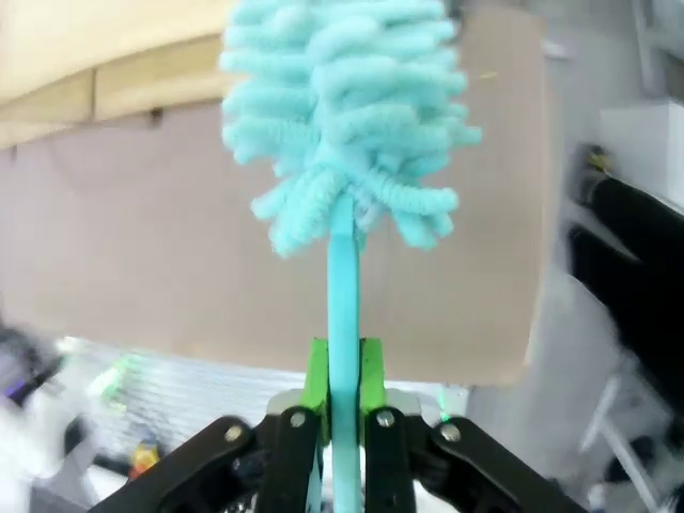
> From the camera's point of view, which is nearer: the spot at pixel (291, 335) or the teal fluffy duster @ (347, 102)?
The teal fluffy duster @ (347, 102) is the nearer one.
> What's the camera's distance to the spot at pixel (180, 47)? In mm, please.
About 367 mm.
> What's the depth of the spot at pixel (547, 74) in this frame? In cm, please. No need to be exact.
I'd say 47 cm.
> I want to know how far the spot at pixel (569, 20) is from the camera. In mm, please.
The camera is 1053 mm from the spot at pixel (569, 20).
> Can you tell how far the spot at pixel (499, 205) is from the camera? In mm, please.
Its depth is about 531 mm.
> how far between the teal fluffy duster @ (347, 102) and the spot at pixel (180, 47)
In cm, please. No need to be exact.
~39 cm
